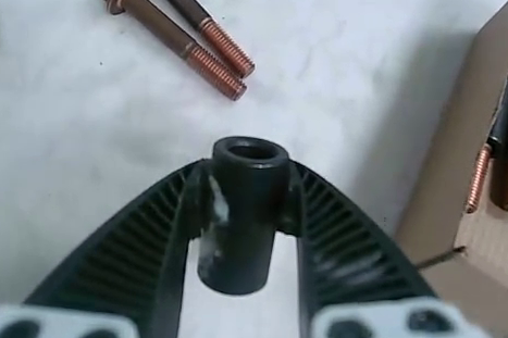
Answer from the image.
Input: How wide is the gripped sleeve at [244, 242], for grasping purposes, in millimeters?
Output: Something like 19 millimeters.
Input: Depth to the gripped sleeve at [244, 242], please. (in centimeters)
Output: 12.2 centimeters, roughly.
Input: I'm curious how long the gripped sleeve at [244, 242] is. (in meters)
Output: Roughly 0.041 meters at its longest.
